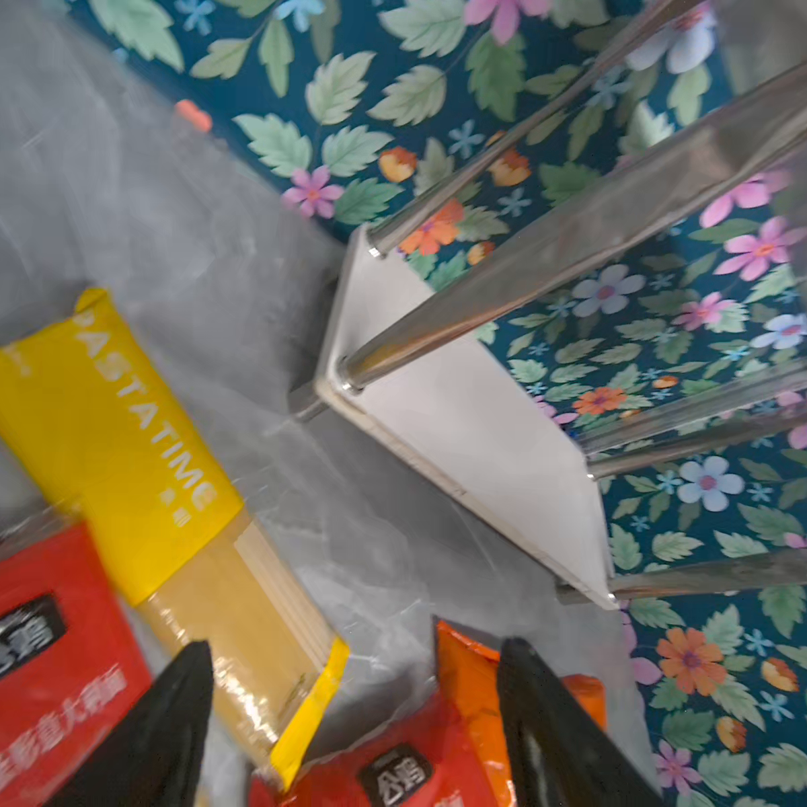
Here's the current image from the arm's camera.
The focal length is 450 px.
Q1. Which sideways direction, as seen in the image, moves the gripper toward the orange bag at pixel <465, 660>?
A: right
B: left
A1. A

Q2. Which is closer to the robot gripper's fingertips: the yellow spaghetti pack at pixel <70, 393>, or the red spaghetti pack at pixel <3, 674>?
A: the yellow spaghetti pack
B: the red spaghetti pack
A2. B

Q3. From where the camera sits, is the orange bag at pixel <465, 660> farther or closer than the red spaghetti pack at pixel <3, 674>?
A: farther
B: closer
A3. A

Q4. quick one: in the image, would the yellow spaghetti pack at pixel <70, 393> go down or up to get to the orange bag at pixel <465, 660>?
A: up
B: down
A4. B

